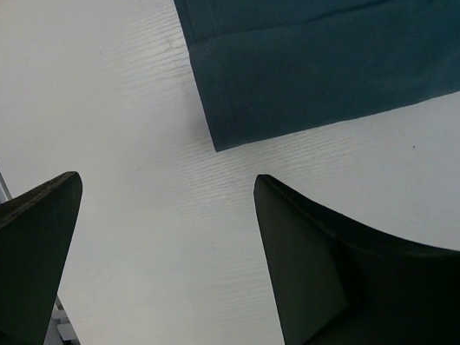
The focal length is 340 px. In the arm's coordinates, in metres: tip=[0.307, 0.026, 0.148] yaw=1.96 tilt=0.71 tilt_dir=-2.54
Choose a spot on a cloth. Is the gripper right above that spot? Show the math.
Cloth: pixel (315, 27)
Going straight down, the gripper lands at: (202, 131)
Gap right in the picture ≈ 0.080 m
Gap up in the picture ≈ 0.080 m
Picture right, in the arm's axes = (cos(yaw), sin(yaw)) = (cos(1.96), sin(1.96)) = (-0.379, 0.925)
Picture up, in the arm's axes = (-sin(yaw), cos(yaw)) = (-0.925, -0.379)
Move = gap right × picture right + gap up × picture up = 0.080 × (-0.379, 0.925) + 0.080 × (-0.925, -0.379) = (-0.104, 0.044) m
New position = tip + move = (0.307, 0.026) + (-0.104, 0.044) = (0.203, 0.070) m
Distance to move = √((-0.104)² + 0.044²) = 0.113 m
Lined up (within 0.02 m)? 0.113 ≥ 0.02, so no
